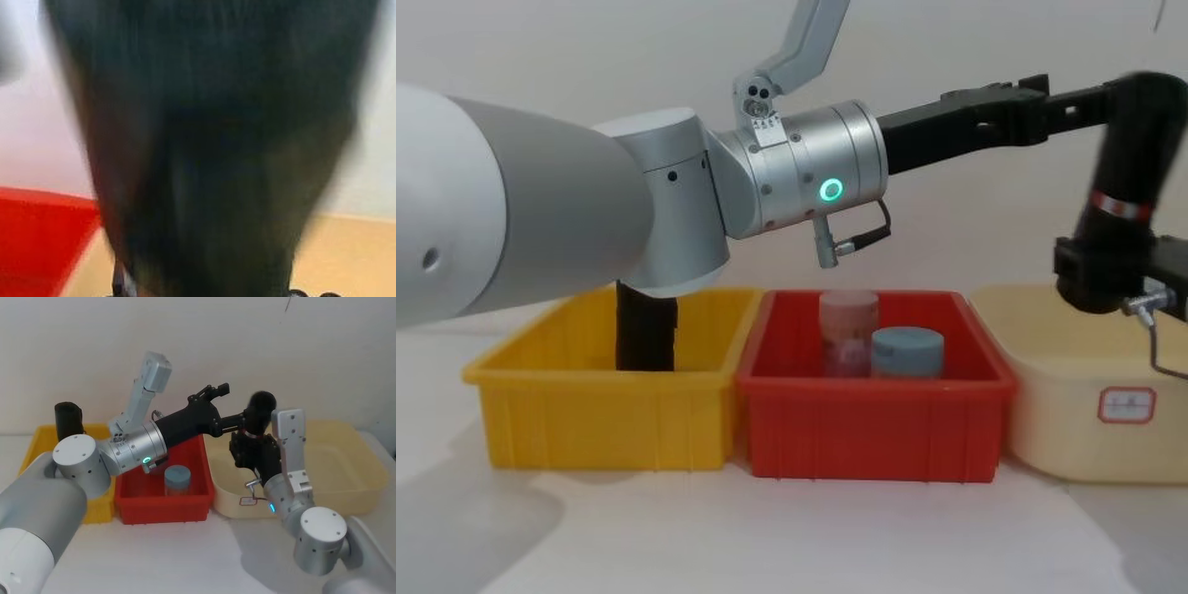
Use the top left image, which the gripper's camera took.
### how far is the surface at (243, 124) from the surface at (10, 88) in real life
Somewhere around 0.356m.

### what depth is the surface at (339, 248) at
It's about 0.332m away.

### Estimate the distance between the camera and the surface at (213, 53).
Roughly 0.065m.

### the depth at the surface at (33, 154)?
0.409m or so.

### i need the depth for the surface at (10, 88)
Its depth is about 0.385m.

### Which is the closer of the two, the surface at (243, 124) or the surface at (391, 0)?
The surface at (243, 124) is closer to the camera.

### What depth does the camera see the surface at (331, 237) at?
That's 0.330m.

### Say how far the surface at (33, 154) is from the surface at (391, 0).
Roughly 0.294m in a straight line.

